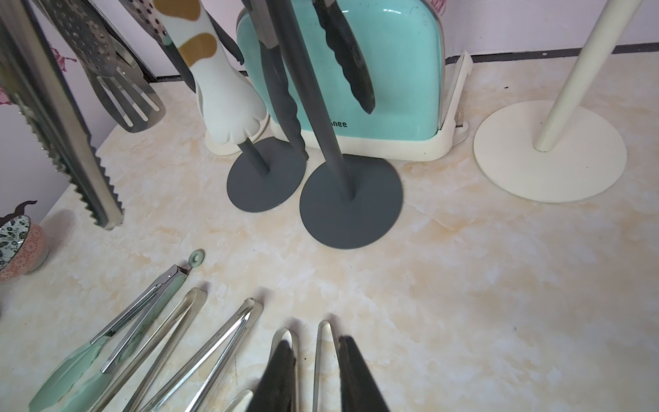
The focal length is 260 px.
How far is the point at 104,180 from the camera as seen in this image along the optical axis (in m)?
0.115

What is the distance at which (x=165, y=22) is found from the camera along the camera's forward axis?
0.139 meters

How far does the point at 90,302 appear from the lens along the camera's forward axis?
39.2 centimetres

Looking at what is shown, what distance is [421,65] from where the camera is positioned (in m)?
0.245

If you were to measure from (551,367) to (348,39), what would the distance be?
0.293 metres

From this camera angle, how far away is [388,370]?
25.7 cm

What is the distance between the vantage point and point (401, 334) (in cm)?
26.9

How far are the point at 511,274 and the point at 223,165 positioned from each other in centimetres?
43.5

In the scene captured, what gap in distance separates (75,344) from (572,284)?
24.17 inches

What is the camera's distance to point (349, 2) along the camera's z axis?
232 millimetres

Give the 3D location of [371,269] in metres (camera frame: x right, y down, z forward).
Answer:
(0.048, 0.068, 0.308)

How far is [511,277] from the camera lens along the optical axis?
0.884 feet

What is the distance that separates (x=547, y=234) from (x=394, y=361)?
7.70 inches

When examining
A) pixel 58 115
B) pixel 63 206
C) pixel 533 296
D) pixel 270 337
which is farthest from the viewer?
pixel 63 206

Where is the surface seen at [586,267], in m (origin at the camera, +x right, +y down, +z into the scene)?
(0.238, 0.054, 0.258)

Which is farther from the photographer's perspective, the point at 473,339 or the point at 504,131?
the point at 504,131

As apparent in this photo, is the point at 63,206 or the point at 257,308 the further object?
the point at 63,206

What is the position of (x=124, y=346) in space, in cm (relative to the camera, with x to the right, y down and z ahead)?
(-26.5, 16.9, 32.5)

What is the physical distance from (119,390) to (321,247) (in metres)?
0.300

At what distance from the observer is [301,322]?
29.9cm

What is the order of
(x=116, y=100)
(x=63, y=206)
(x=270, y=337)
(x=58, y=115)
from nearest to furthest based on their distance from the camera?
(x=58, y=115) → (x=116, y=100) → (x=270, y=337) → (x=63, y=206)

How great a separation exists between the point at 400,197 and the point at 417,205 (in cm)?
2.3
